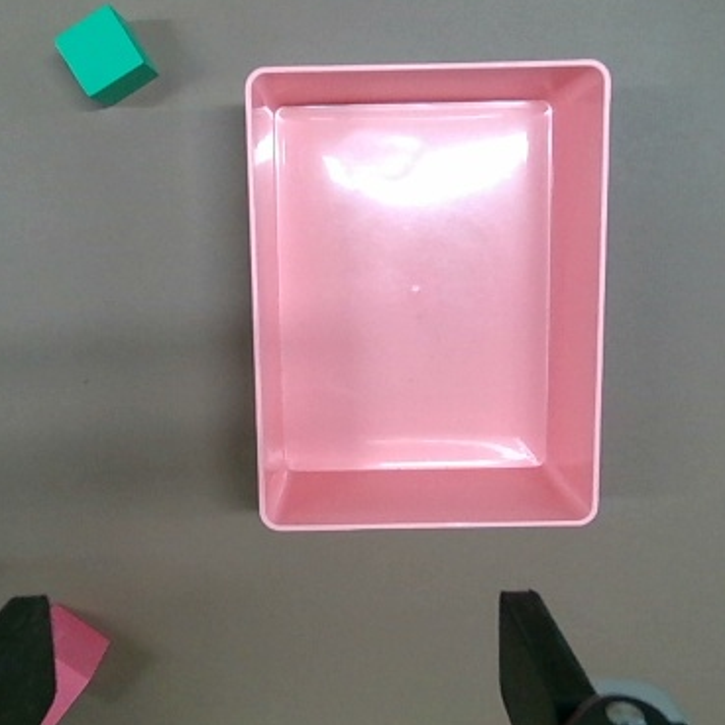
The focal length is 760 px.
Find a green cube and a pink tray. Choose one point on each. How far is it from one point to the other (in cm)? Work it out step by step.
Green cube: pixel (101, 50), depth ≈ 54.8 cm
Pink tray: pixel (429, 197), depth ≈ 60.6 cm
Gap in the image plane ≈ 26.3 cm
Depth gap = 60.6 - 54.8 = 5.8 cm
Distance = sqrt(gap in the image plane^2 + depth gap^2) = sqrt(26.3^2 + 5.8^2) = 26.9 cm
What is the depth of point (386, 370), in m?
0.628
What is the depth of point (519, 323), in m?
0.620
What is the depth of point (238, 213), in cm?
61.2
